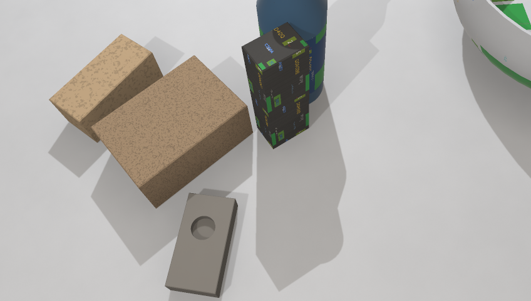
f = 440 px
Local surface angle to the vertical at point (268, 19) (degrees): 24 degrees
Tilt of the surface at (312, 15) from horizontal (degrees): 65 degrees
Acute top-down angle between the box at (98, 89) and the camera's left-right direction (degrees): 53 degrees
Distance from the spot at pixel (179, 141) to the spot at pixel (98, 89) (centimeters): 9.5 centimeters
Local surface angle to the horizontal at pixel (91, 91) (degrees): 0 degrees
